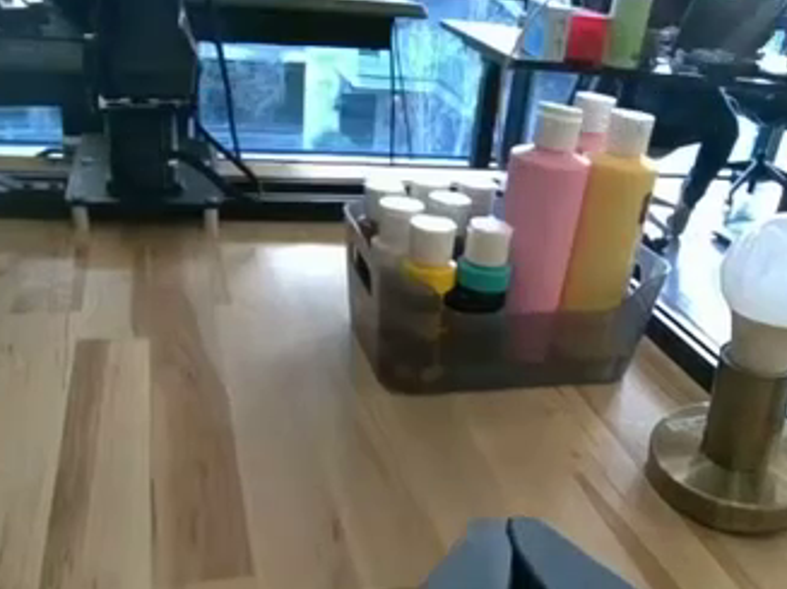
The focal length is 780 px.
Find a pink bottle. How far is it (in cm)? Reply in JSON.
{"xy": [549, 169], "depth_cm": 46.4}
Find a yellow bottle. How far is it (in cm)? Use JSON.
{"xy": [624, 171], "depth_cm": 47.5}
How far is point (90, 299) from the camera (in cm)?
54.7
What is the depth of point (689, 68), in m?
2.385
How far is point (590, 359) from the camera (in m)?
0.516
